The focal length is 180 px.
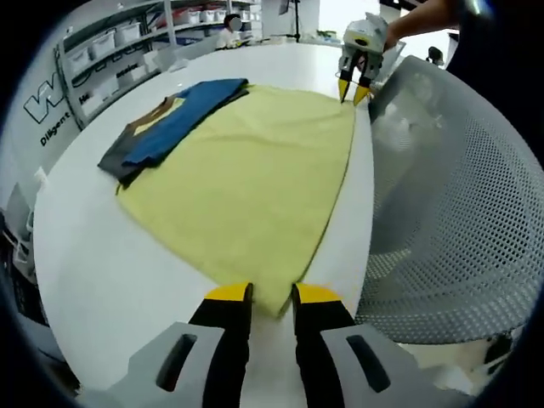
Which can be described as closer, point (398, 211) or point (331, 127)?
point (398, 211)

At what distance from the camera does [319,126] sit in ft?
0.799

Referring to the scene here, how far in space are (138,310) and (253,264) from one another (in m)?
0.120

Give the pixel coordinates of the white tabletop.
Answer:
[93, 280]

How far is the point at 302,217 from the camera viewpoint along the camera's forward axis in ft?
0.518

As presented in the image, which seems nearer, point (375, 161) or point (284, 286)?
point (284, 286)

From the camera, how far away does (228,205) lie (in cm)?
16.6

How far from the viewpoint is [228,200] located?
169mm

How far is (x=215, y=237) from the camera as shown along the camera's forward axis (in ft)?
0.483

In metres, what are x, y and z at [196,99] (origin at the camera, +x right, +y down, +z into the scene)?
(-0.167, -0.222, 0.310)

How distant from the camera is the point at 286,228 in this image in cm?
15.2

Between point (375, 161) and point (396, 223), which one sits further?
point (375, 161)

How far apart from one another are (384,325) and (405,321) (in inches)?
0.66

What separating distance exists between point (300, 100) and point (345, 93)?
97mm

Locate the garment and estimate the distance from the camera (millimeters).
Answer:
(255,178), 184 millimeters

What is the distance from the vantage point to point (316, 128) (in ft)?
0.783

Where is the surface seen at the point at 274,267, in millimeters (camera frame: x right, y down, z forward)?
(-1, 49, 133)

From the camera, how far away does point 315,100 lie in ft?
0.981

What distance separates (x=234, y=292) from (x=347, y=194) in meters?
0.139
